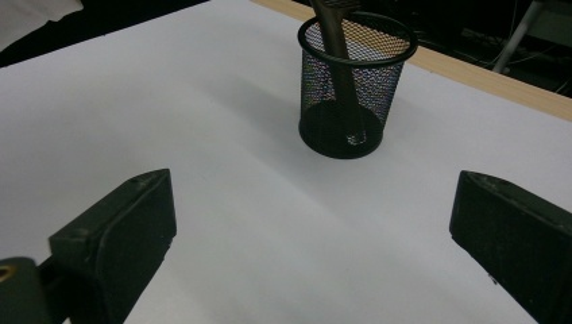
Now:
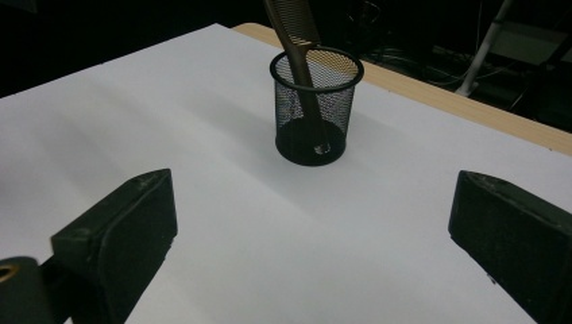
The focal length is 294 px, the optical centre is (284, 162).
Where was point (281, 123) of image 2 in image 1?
[307, 105]
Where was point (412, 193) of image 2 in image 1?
hidden
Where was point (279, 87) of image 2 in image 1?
[308, 59]
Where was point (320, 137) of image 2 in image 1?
[355, 124]
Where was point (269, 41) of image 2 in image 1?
[291, 14]
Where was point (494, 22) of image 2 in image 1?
[535, 1]
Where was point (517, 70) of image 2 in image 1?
[555, 56]
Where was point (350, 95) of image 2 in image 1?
[396, 72]
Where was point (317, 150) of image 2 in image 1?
[350, 140]
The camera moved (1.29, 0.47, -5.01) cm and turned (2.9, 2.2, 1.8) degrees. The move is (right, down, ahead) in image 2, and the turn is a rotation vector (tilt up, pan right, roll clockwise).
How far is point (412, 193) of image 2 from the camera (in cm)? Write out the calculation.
Same point in image 1: hidden, so can't triangulate
Depth by eye ≈ 29.7 cm
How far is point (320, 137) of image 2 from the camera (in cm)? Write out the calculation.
Same point in image 1: (355, 124)
Lens distortion: small
Without the rotation = (355, 124) rotated by (-2.9, -2.2, -1.8) degrees = (342, 137)
Parallax in x = 342 - 320 = 22 px
Pixels from centre = 342 - 284 = 58 px
Depth = (focal length · move right - pixels from centre · move ahead) / parallax = (294 · 1.29 - 58 · (-5.01)) / 22 = (379.26 - (-290.58)) / 22 = 669.84 / 22 = 30.4 cm
